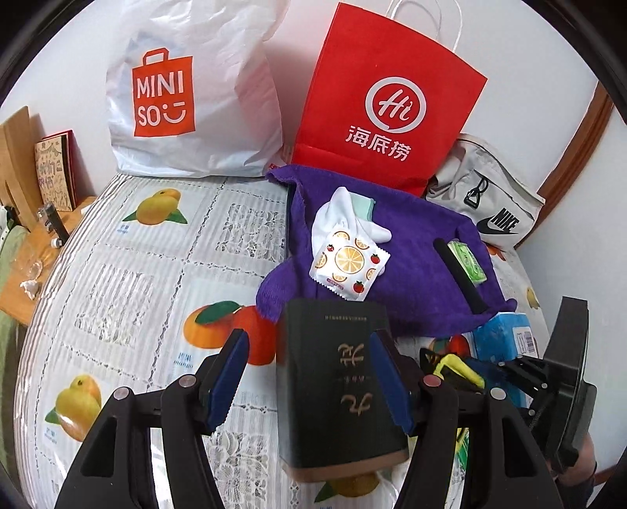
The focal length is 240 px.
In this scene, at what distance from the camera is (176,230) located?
0.23 metres

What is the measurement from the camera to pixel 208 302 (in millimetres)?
202

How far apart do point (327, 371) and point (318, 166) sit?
29.8 centimetres

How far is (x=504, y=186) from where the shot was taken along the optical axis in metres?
0.32

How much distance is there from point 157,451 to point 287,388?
0.12 metres

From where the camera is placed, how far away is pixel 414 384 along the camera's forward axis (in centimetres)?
7.4

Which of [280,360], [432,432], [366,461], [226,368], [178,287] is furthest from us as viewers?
[178,287]

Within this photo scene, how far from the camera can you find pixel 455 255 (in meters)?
0.31

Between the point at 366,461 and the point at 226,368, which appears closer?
the point at 226,368

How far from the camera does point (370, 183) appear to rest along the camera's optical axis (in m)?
0.32

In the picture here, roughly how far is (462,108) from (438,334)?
31.1 centimetres

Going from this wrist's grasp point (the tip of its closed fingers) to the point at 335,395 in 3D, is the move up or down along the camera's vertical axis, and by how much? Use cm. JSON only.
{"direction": "down", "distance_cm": 3.8}

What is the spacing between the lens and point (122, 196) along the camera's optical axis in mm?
236

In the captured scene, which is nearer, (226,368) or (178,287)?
(226,368)

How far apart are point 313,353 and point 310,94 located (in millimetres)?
300

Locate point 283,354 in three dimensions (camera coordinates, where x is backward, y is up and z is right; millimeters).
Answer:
(-150, -54, -17)

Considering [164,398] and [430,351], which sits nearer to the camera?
[164,398]

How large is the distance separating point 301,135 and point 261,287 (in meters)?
0.23

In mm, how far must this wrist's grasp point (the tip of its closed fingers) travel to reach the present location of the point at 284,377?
35

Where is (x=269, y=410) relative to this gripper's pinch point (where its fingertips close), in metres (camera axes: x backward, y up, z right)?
(-0.034, -0.074, -0.031)

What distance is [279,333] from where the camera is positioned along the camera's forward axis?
0.17 meters

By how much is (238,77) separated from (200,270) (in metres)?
0.19

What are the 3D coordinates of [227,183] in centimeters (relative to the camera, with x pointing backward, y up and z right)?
(-29.5, 11.9, -11.0)

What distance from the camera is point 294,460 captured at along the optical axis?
104 millimetres

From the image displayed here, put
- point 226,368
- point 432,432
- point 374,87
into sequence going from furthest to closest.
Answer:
point 374,87 → point 226,368 → point 432,432

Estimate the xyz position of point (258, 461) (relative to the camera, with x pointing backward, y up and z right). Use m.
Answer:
(-0.138, -0.144, -0.038)

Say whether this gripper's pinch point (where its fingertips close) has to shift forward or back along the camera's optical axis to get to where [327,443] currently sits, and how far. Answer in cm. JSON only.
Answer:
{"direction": "back", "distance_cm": 2.0}
